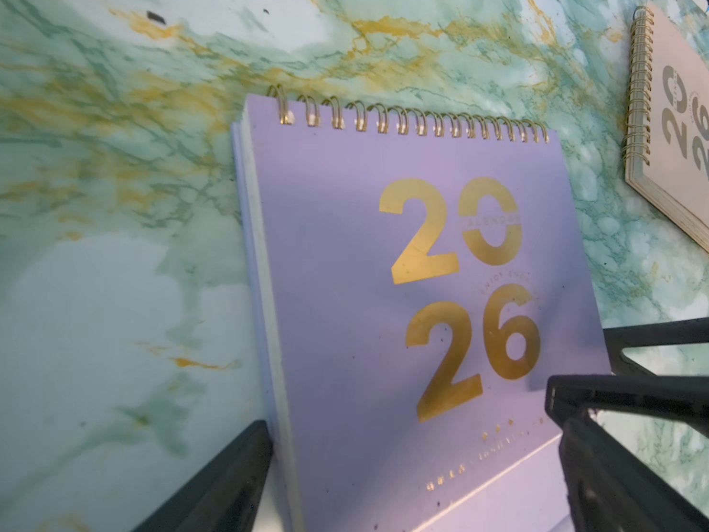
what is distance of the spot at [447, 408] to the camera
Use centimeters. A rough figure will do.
12 cm
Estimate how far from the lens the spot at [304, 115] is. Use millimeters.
110 mm
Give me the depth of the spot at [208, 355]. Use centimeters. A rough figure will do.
11 cm
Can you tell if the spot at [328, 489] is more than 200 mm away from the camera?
No
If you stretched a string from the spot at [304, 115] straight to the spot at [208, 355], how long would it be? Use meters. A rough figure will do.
0.08 m
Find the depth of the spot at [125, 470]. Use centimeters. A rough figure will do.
10 cm
